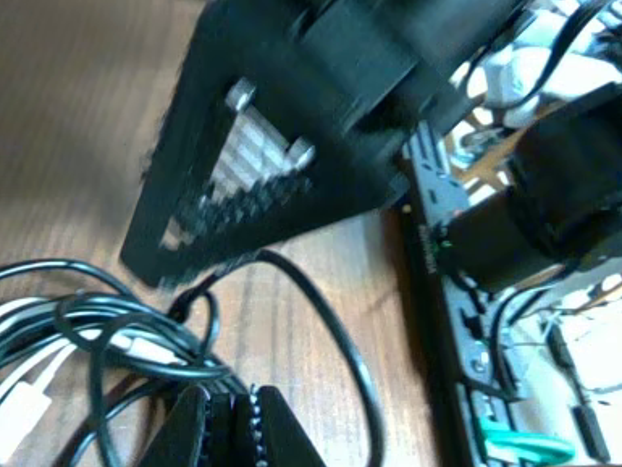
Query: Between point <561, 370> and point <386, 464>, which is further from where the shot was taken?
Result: My answer is point <561, 370>.
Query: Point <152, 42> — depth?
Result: The camera is 357 mm from point <152, 42>.
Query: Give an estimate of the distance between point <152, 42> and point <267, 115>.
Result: About 279 mm.
